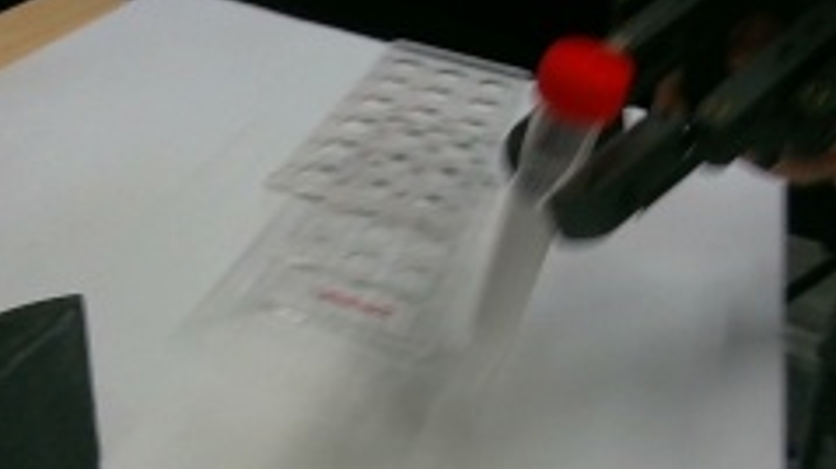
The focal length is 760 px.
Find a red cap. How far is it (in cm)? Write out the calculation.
Location: (585, 75)
Edge pixels: (542, 60), (623, 101)
Apparent size = √((623 - 542)² + (101 - 60)²) = 91 px
True size ≈ 2.2 cm
Distance = focal length × true size / apparent size = 760 × 2.2 / 91 = 18.4 cm
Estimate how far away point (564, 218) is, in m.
0.199
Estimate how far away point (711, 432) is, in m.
0.328
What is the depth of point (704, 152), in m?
0.195
